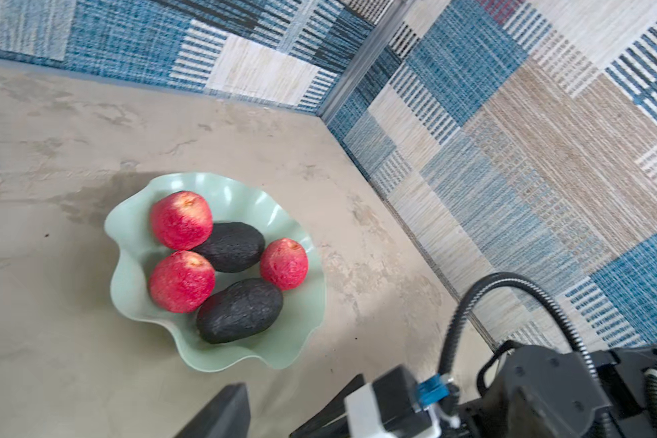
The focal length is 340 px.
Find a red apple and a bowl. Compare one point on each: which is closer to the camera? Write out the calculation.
Red apple: at (180, 215), depth: about 32.2 cm
Bowl: at (236, 201), depth: about 42.9 cm
Depths: 32.2 < 42.9
Answer: red apple
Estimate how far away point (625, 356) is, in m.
0.31
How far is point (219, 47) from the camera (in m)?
0.60
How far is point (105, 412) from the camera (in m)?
0.26
